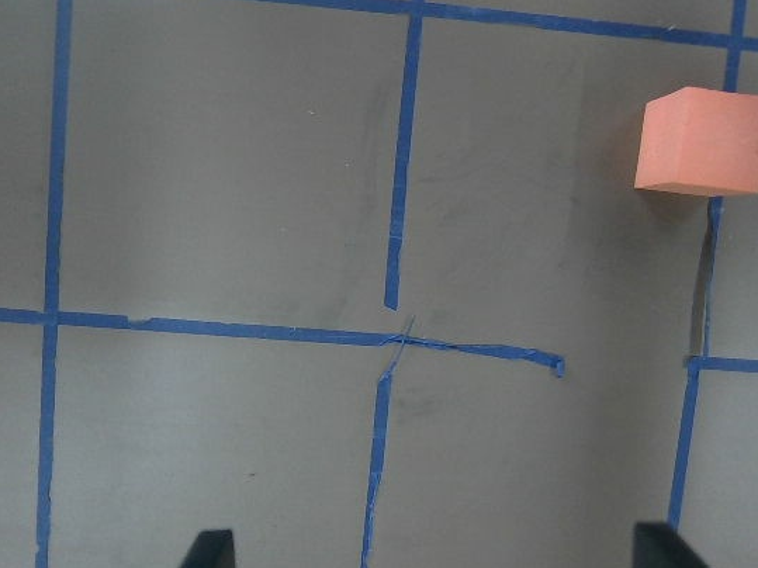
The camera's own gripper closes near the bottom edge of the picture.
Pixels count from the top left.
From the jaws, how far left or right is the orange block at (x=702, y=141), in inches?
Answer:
Right 7.7 inches.
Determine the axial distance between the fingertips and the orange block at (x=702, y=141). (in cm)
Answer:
Around 28.2 centimeters.
